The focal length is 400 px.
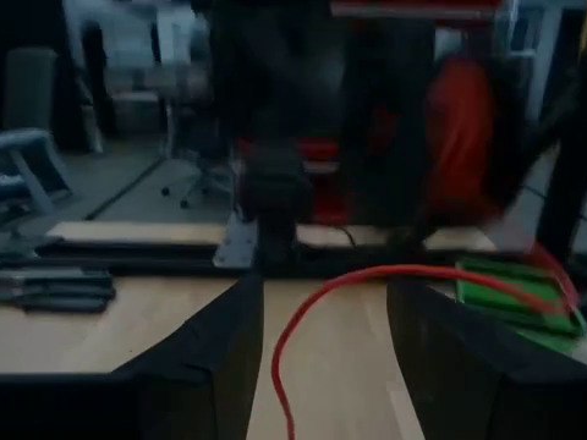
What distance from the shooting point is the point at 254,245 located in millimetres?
564

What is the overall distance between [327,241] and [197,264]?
19.7cm

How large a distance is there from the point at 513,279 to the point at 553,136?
17.4 centimetres

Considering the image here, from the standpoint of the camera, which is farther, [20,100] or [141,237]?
[20,100]

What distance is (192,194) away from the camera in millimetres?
3178

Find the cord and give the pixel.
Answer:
(278,347)

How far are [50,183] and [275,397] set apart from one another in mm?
1839

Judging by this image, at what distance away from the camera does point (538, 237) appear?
52.3cm

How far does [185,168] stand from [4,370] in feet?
11.635

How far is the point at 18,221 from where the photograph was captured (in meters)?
1.762

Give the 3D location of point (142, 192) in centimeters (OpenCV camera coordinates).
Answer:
(-122.0, -22.2, 318.8)

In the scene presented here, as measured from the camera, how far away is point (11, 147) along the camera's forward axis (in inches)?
60.13

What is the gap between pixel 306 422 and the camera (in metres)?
0.320

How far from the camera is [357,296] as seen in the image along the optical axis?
499mm

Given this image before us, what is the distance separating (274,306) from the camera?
1.555ft

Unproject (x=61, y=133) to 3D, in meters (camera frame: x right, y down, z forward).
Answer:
(-2.374, -0.884, 4.020)

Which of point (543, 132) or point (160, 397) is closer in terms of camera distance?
point (160, 397)

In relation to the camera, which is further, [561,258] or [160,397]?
[561,258]
